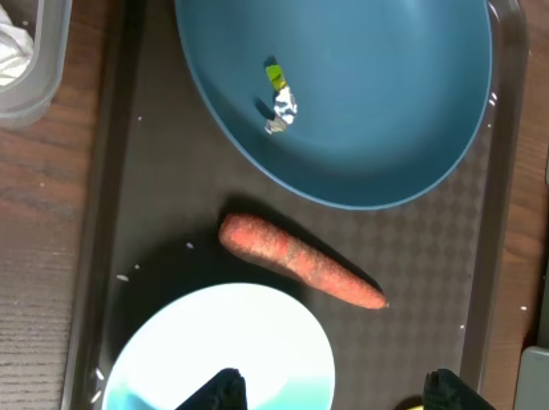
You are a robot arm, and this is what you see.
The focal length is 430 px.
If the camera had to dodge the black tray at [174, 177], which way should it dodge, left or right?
right
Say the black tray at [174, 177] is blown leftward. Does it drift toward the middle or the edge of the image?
the edge
